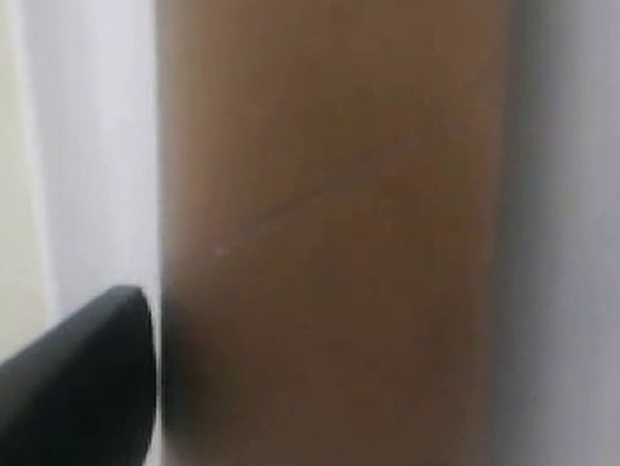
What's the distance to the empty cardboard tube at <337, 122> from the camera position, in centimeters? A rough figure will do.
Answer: About 10 centimeters from the camera.
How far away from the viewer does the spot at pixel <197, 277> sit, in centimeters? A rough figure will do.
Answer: Close to 11 centimeters.
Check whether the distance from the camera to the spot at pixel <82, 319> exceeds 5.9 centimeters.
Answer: Yes.
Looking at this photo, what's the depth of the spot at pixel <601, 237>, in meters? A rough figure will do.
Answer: Roughly 0.13 meters from the viewpoint.
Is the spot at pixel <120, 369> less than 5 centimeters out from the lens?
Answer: No.
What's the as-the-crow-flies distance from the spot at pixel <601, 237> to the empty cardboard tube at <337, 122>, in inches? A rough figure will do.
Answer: Just about 2 inches.
